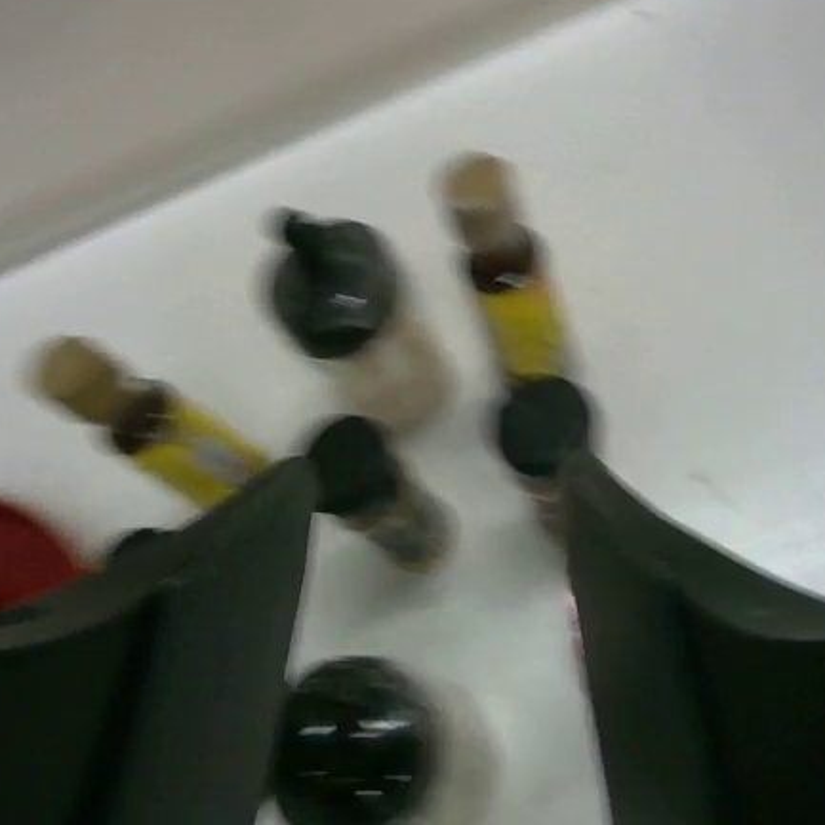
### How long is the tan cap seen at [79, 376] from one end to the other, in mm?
38

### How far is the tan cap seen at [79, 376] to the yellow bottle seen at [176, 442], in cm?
6.1

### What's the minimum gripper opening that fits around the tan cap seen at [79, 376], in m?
0.027

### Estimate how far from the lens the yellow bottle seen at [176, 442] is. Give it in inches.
13.4

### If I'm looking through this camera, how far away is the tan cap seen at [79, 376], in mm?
290

